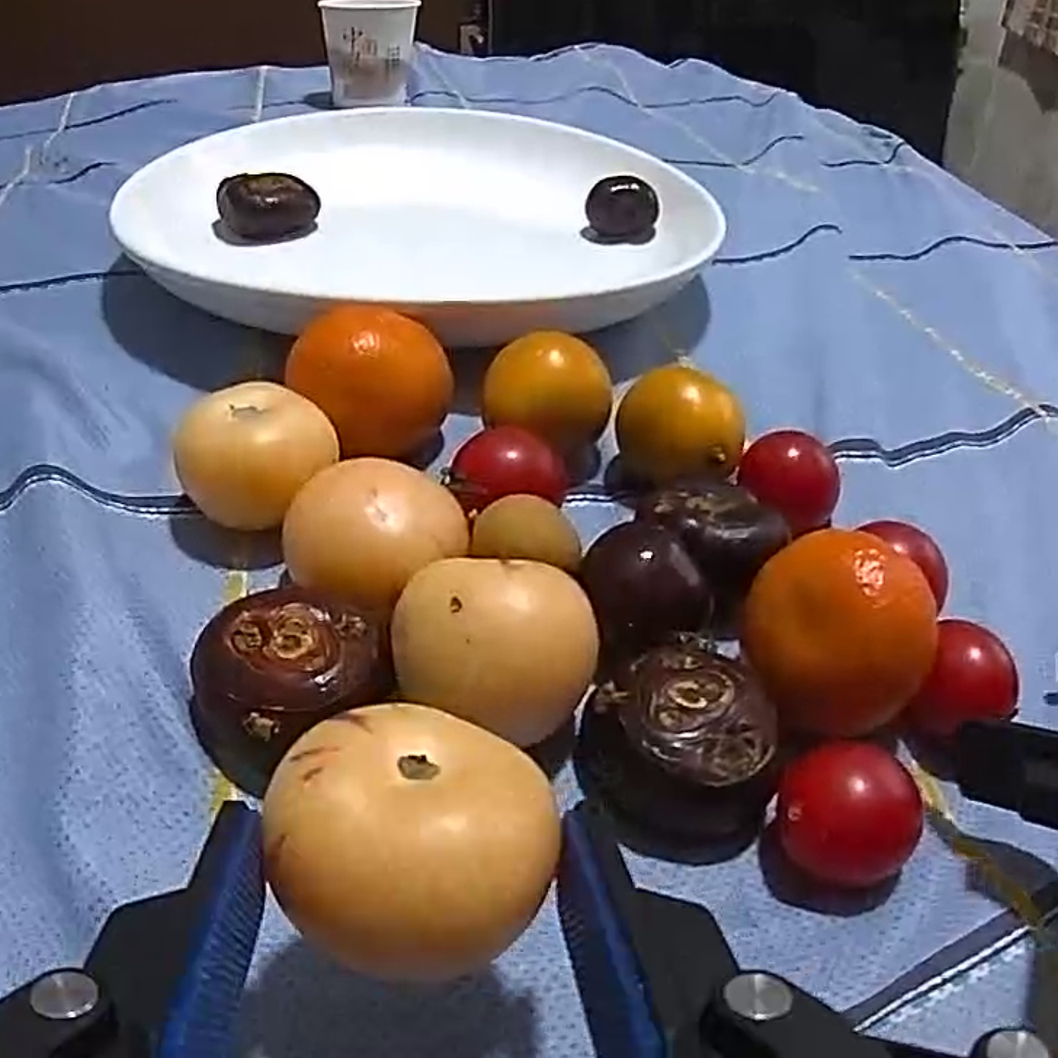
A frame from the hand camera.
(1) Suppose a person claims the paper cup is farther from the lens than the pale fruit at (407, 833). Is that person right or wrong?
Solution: right
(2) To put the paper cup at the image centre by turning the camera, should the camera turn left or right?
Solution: left
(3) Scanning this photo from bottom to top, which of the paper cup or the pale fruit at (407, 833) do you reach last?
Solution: the paper cup
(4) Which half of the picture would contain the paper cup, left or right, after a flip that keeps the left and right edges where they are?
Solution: left
